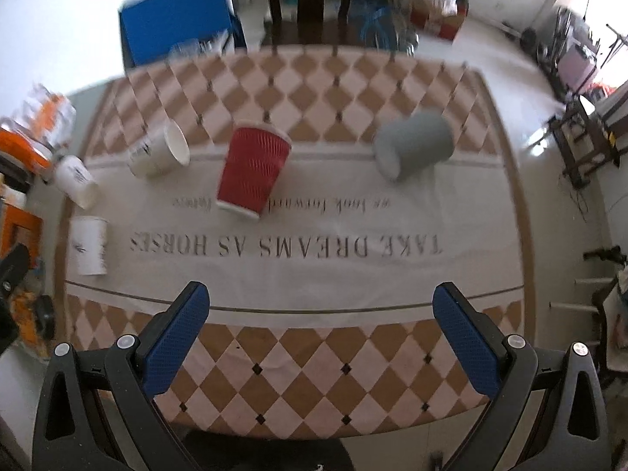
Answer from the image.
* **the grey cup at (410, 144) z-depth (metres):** 0.332
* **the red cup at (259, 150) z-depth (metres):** 0.321
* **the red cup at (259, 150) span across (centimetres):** 7.1
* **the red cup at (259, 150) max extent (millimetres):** 116
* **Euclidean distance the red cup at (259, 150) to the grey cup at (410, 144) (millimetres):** 196
